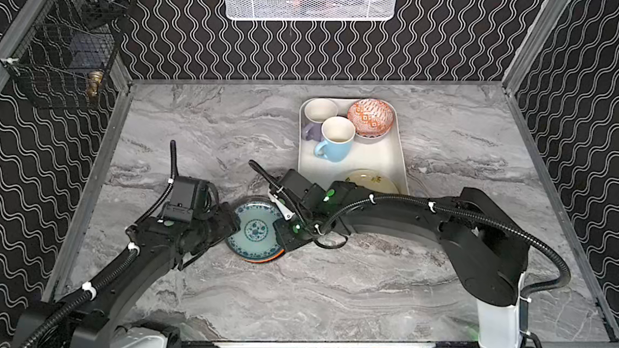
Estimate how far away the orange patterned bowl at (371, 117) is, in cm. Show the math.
Physical size ≈ 11.4 cm
Edge pixels: (349, 117), (393, 117)
Apparent size = 393 - 349 = 44 px
Focal length ≈ 400 px
Depth = focal length × physical size / apparent size = 400 × 11.4 / 44 = 103.6 cm
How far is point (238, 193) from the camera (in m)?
0.99
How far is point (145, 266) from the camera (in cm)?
54.7
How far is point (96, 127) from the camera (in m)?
1.13
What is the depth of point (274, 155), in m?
1.06
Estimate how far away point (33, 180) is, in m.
0.84
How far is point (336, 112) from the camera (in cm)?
103.9
